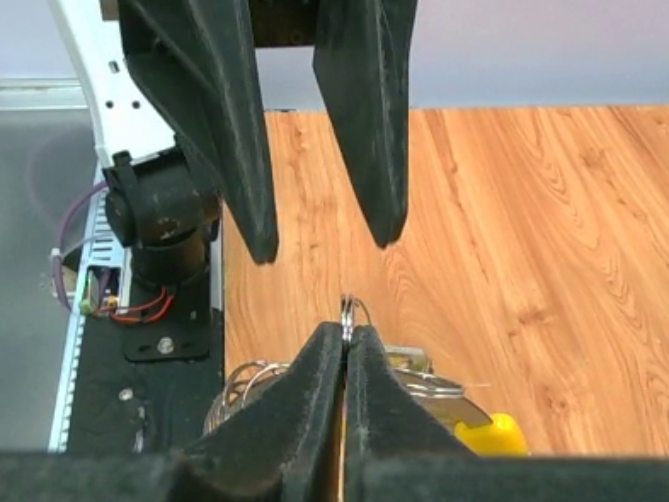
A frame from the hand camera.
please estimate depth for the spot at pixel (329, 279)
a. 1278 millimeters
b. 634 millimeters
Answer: b. 634 millimeters
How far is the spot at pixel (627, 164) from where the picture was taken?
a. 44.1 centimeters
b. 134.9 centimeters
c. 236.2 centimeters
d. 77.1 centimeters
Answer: d. 77.1 centimeters
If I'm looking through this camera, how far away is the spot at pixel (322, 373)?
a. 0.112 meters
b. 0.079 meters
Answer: a. 0.112 meters
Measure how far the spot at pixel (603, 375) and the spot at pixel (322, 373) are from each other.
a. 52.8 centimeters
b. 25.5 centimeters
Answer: a. 52.8 centimeters
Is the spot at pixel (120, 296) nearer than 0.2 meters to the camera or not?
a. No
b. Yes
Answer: a. No
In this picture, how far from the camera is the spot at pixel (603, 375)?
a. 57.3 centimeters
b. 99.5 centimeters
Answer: a. 57.3 centimeters
